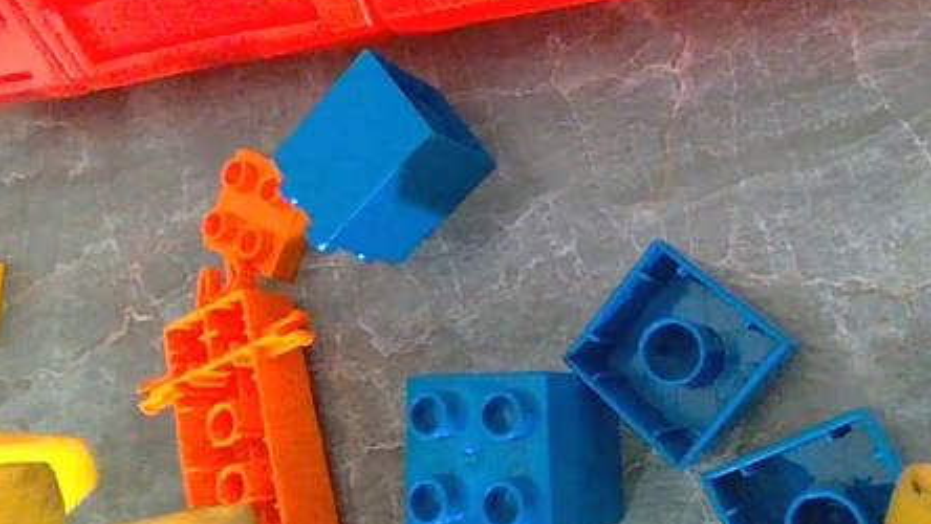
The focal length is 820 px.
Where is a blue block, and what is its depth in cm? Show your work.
Pixel: (672, 351)
Endpoints: (608, 303), (743, 409)
Size in the image = sqrt((743 - 608)**2 + (409 - 303)**2) = 172 px
Real size ~ 3.3 cm
Distance = focal length * real size / size in the image = 820 * 3.3 / 172 = 15.7 cm
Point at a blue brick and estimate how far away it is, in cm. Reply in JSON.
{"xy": [514, 464], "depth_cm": 15.2}
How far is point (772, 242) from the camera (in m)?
0.17
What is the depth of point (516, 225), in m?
0.21
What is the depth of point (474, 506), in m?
0.15
